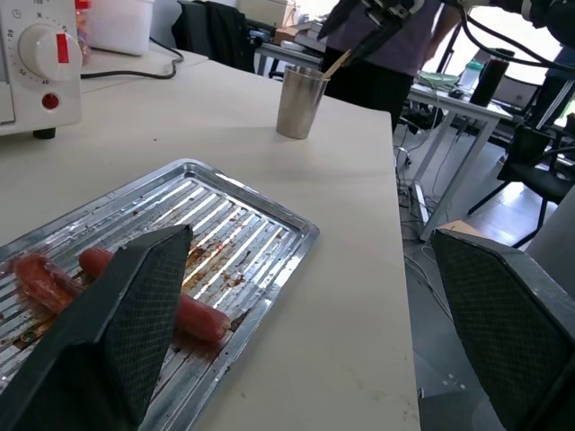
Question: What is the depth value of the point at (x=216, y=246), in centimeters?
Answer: 25.7 cm.

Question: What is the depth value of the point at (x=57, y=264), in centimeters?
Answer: 20.6 cm.

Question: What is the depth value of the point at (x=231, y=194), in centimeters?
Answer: 31.5 cm.

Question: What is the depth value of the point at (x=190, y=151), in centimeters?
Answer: 38.0 cm.

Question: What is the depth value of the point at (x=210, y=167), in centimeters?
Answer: 33.6 cm.

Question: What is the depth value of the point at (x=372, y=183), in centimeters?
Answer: 42.5 cm.

